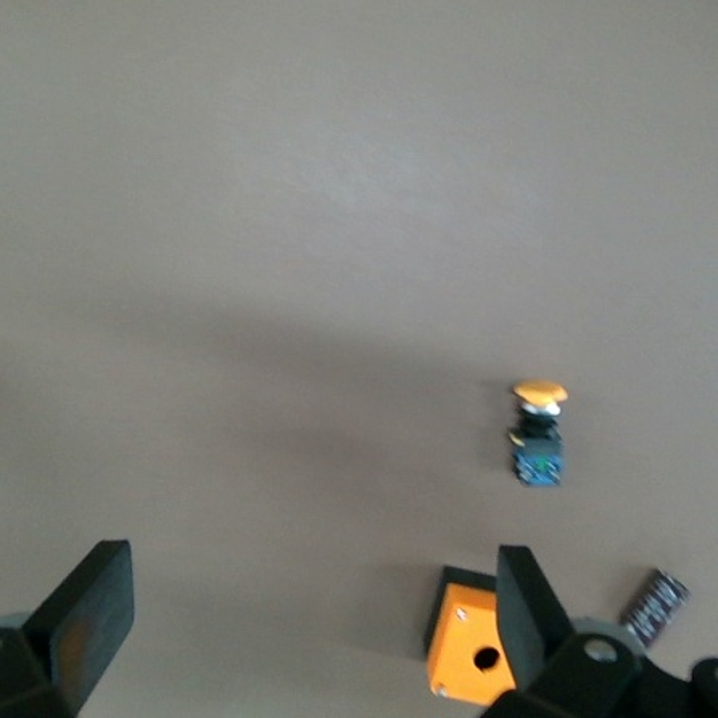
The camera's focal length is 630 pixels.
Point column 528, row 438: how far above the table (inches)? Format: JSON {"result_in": 0.8}
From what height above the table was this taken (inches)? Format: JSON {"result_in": 19.8}
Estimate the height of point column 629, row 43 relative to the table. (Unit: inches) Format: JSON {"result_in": 0.0}
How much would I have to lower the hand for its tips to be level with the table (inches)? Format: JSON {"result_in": 13.8}
